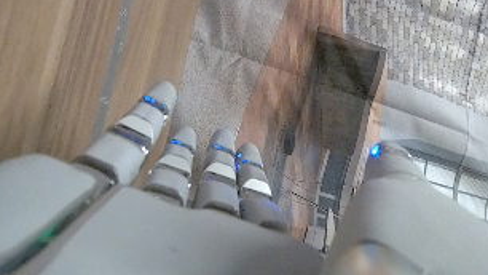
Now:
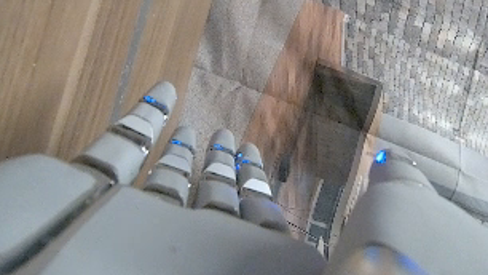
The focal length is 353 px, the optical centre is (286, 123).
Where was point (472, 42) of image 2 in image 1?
[475, 4]
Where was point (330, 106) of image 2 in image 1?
[334, 75]
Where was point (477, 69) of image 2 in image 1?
[482, 32]
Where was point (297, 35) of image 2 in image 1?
[297, 4]
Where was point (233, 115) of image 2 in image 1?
[234, 88]
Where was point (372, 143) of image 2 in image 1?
[378, 110]
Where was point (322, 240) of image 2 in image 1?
[332, 212]
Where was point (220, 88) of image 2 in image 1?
[220, 61]
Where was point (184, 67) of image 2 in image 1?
[182, 35]
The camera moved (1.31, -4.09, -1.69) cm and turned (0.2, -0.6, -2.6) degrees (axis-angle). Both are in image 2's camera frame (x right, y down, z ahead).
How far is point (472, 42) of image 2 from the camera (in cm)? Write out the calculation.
Same point in image 1: (475, 4)
Lens distortion: small, but non-square pixels can throw off triangulation
Depth ~ 64.5 cm
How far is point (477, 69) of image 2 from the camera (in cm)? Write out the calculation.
Same point in image 1: (482, 32)
Lens distortion: small, but non-square pixels can throw off triangulation
Depth ~ 64.5 cm
